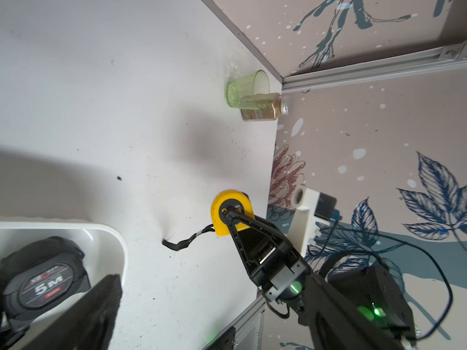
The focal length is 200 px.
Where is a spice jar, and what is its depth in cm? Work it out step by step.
Pixel: (275, 110)
Edge pixels: (241, 112), (288, 103)
Span in pixels = sqrt((288 - 241)^2 + (112 - 103)^2) = 48 px
True span: about 11.2 cm
Distance = focal length * true span / span in pixels = 200 * 11.2 / 48 = 46.7 cm
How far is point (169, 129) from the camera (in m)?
0.342
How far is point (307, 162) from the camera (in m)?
0.685
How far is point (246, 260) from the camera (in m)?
0.254
